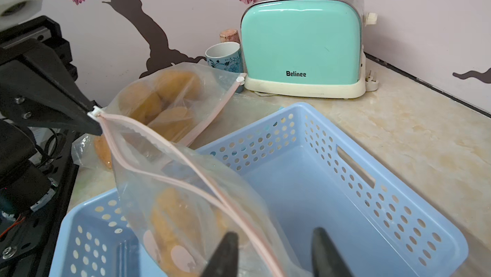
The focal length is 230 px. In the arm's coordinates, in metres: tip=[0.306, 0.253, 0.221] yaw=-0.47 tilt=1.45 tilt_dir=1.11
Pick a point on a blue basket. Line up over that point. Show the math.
Blue basket: at (321, 182)
Spot straight below the gripper: below the image
Gap right in the image ≈ 0.050 m
Gap up in the image ≈ 0.184 m
Image right, in the arm's axes = (cos(yaw), sin(yaw)) = (cos(-0.47), sin(-0.47)) = (0.892, -0.453)
Image up, in the arm's axes = (-sin(yaw), cos(yaw)) = (0.453, 0.892)
Move = gap right × image right + gap up × image up = 0.050 × (0.892, -0.453) + 0.184 × (0.453, 0.892) = (0.128, 0.141) m
Target = tip + move = (0.306, 0.253) + (0.128, 0.141) = (0.434, 0.394) m
Length of the move = √(0.128² + 0.141²) = 0.190 m
Lined up to begin with (within 0.02 m)? 0.190 ≥ 0.02, so no
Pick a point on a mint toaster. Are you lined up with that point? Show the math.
Mint toaster: at (302, 27)
Spot straight below the gripper: below the image
Gap right in the image ≈ 0.044 m
Gap up in the image ≈ 0.392 m
Image right, in the arm's axes = (cos(yaw), sin(yaw)) = (cos(-0.47), sin(-0.47)) = (0.892, -0.453)
Image up, in the arm's axes = (-sin(yaw), cos(yaw)) = (0.453, 0.892)
Move = gap right × image right + gap up × image up = 0.044 × (0.892, -0.453) + 0.392 × (0.453, 0.892) = (0.217, 0.330) m
Target = tip + move = (0.306, 0.253) + (0.217, 0.330) = (0.523, 0.583) m
Length of the move = √(0.217² + 0.330²) = 0.395 m
Lined up (within 0.02 m)? 0.395 ≥ 0.02, so no
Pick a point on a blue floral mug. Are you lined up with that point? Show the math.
Blue floral mug: at (229, 57)
Spot straight below the gripper: below the image
Gap right in the image ≈ -0.112 m
Gap up in the image ≈ 0.424 m
Image right, in the arm's axes = (cos(yaw), sin(yaw)) = (cos(-0.47), sin(-0.47)) = (0.892, -0.453)
Image up, in the arm's axes = (-sin(yaw), cos(yaw)) = (0.453, 0.892)
Move = gap right × image right + gap up × image up = -0.112 × (0.892, -0.453) + 0.424 × (0.453, 0.892) = (0.092, 0.429) m
Target = tip + move = (0.306, 0.253) + (0.092, 0.429) = (0.398, 0.682) m
Length of the move = √(0.092² + 0.429²) = 0.439 m
Lined up (within 0.02 m)? 0.439 ≥ 0.02, so no
